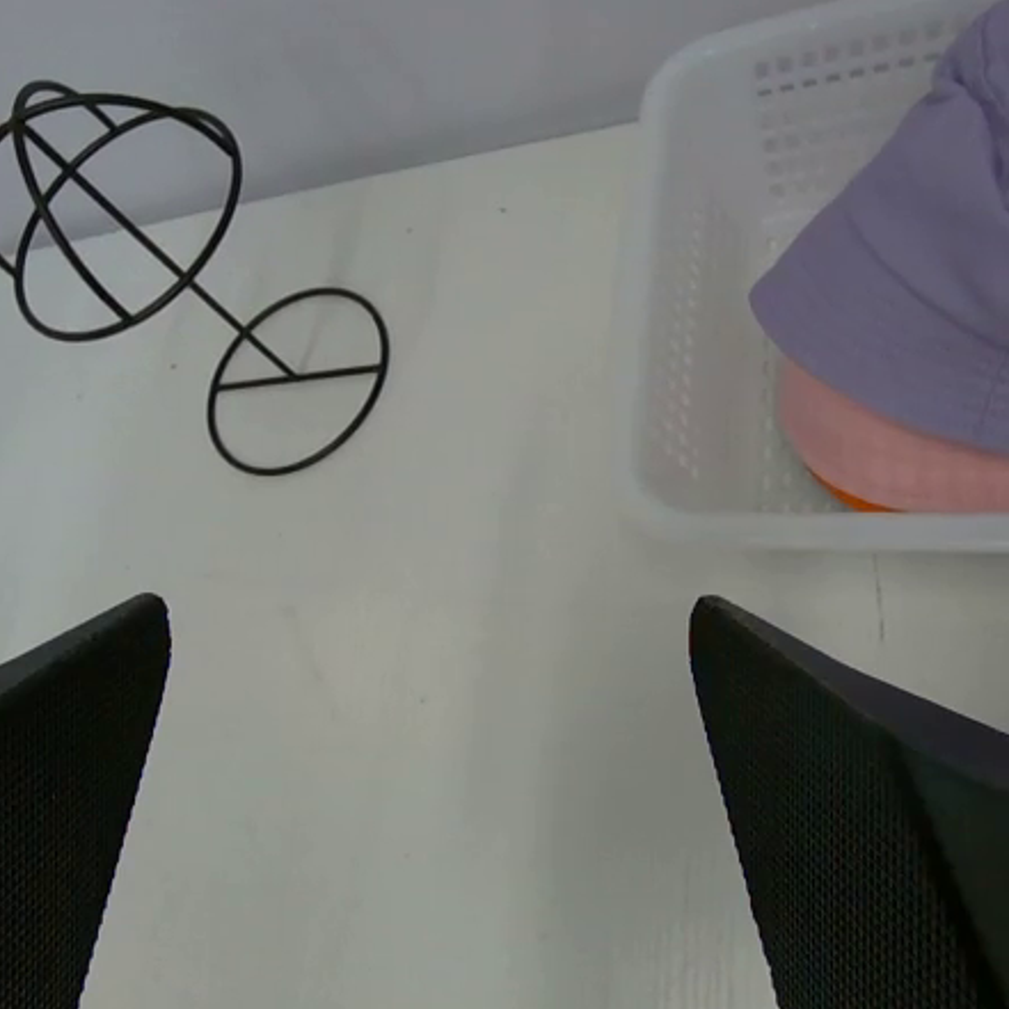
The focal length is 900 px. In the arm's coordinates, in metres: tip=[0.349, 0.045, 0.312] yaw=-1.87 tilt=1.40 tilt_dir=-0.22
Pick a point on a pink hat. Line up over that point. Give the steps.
Pink hat: pixel (932, 461)
Spot straight below the gripper: (731, 842)
Gap right in the picture ≈ 0.110 m
Gap up in the picture ≈ 0.129 m
Picture right, in the arm's axes = (cos(yaw), sin(yaw)) = (cos(-1.87), sin(-1.87)) = (-0.295, -0.956)
Picture up, in the arm's axes = (-sin(yaw), cos(yaw)) = (0.956, -0.295)
Move = gap right × picture right + gap up × picture up = 0.110 × (-0.295, -0.956) + 0.129 × (0.956, -0.295) = (0.091, -0.143) m
New position = tip + move = (0.349, 0.045) + (0.091, -0.143) = (0.440, -0.098) m
Distance to move = √(0.091² + (-0.143)²) = 0.169 m
Lined up before moving (within 0.02 m)? 0.169 ≥ 0.02, so no
